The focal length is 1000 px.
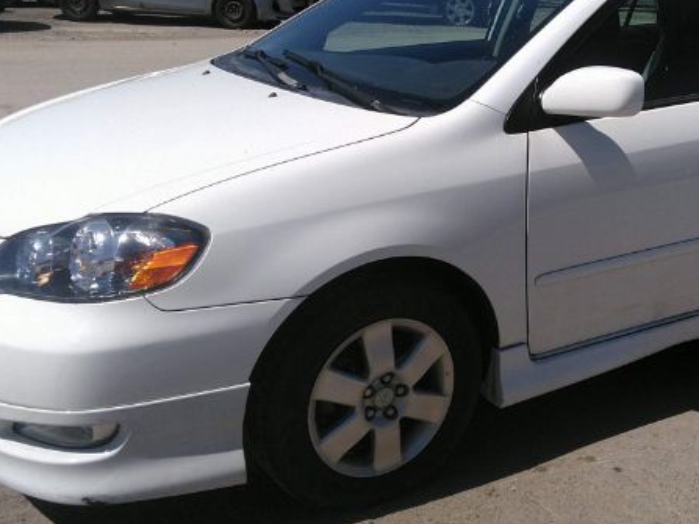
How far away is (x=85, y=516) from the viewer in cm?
315

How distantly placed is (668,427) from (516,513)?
2.68ft

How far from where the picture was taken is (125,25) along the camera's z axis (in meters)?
17.7

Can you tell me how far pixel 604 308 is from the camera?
10.9 feet

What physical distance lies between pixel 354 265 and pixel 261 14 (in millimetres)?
15303

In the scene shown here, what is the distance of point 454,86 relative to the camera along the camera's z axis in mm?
3194

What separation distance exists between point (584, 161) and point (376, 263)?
793mm

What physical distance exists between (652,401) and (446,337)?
3.83 ft

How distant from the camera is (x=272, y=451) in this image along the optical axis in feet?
9.41

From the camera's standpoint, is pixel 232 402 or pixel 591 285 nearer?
pixel 232 402

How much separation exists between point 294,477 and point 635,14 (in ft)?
6.28

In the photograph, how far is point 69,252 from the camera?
267 cm

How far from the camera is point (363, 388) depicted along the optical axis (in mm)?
2944

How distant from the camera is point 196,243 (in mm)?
2650

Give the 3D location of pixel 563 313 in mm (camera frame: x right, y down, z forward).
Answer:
(701, 170, 3236)

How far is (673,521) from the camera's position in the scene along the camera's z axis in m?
2.97

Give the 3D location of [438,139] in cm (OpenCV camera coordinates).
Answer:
(26, -36, 296)

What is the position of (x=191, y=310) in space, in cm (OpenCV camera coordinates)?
(-40, 12, 263)

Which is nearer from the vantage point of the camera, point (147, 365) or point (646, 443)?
point (147, 365)

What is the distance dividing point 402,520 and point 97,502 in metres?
0.89
